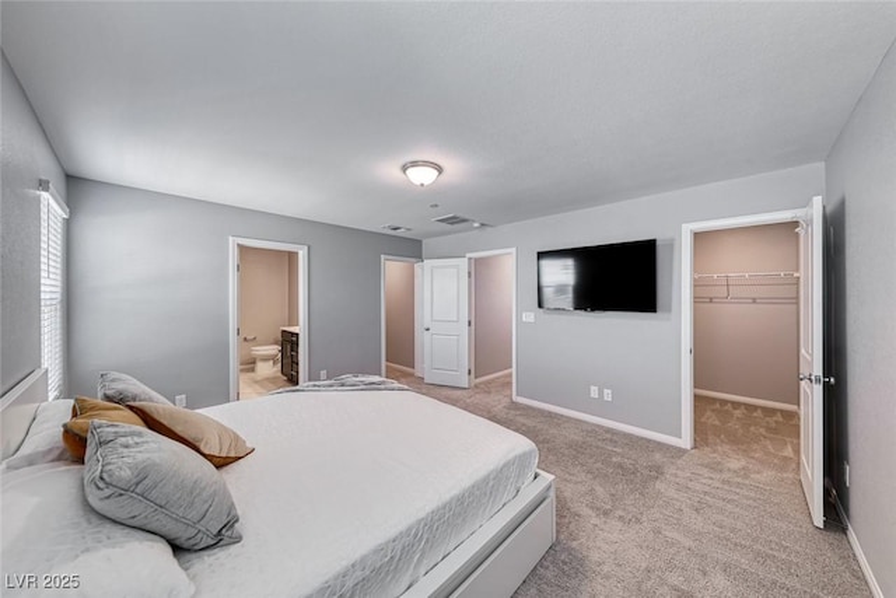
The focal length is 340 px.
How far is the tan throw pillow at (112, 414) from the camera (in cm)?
124.0
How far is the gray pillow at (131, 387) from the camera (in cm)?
159.5
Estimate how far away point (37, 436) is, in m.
1.24
